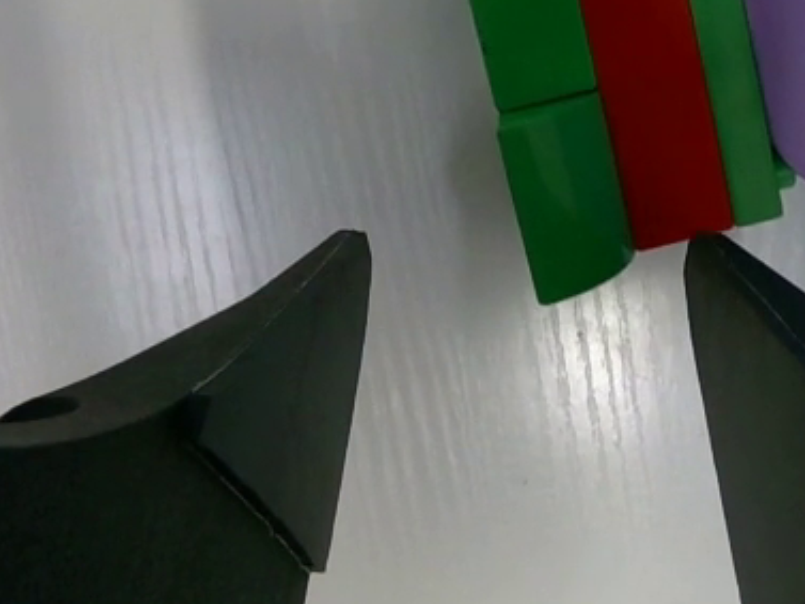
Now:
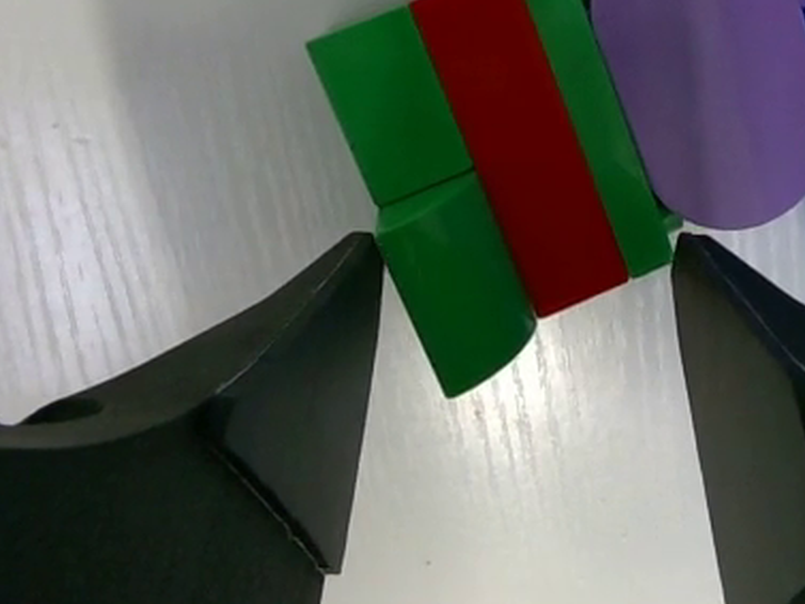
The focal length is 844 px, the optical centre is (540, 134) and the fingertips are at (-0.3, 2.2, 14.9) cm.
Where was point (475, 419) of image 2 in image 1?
[577, 340]
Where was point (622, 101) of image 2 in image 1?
[754, 46]
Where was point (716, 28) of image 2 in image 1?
out of view
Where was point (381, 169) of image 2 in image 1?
[508, 76]
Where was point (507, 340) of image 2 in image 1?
[604, 261]
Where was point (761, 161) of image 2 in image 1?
out of view
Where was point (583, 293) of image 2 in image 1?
[687, 230]
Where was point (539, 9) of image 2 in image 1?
out of view
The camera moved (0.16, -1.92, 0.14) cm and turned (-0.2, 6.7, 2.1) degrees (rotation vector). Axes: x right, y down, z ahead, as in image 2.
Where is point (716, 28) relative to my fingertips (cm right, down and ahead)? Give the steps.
In image 1: out of view, so can't triangulate
Estimated depth ≈ 15.3 cm
Right of the camera = (x − centre x) × depth ÷ focal length = (716 − 540) × 15.3 ÷ 844 = 3.2 cm
Down from the camera = (y − centre y) × depth ÷ focal length = (28 − 134) × 15.3 ÷ 844 = -1.9 cm
Offset = (right, down, depth) − fingertips = (3.2, -1.9, 15.3) − (-0.3, 2.2, 14.9) = (3.5, -4.1, 0.4) cm
Would closing now pinch that exact spot? no
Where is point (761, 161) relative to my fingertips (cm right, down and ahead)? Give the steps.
In image 1: out of view, so can't triangulate
Estimated depth ≈ 15.9 cm
Right of the camera = (x − centre x) × depth ÷ focal length = (761 − 540) × 15.9 ÷ 844 = 4.2 cm
Down from the camera = (y − centre y) × depth ÷ focal length = (161 − 134) × 15.9 ÷ 844 = 0.5 cm
Offset = (right, down, depth) − fingertips = (4.2, 0.5, 15.9) − (-0.3, 2.2, 14.9) = (4.5, -1.7, 1.0) cm
Would closing now pinch that exact spot? no
